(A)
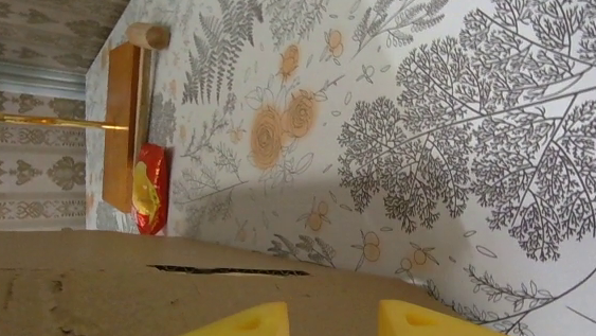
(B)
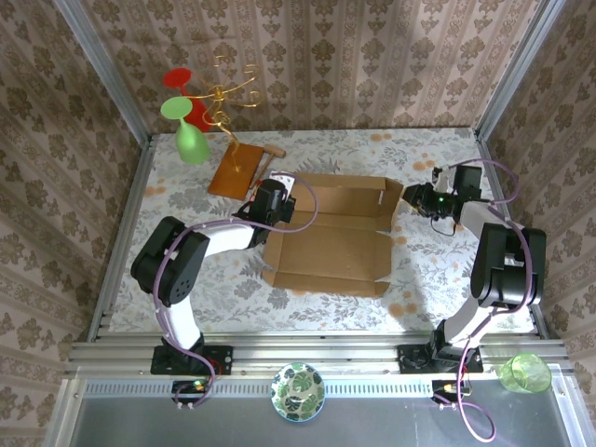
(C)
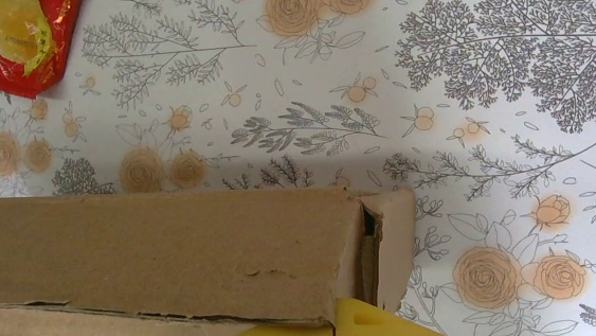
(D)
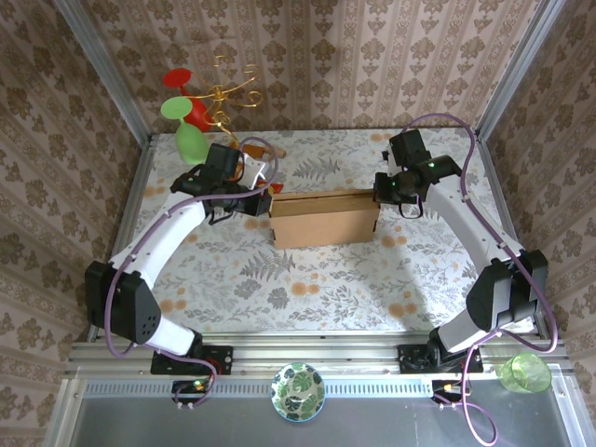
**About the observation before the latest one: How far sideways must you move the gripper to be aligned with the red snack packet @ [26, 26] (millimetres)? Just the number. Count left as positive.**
+244

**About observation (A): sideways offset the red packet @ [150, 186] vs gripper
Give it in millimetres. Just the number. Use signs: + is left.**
+188

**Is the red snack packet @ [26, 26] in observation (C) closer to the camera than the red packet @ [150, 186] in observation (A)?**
Yes.

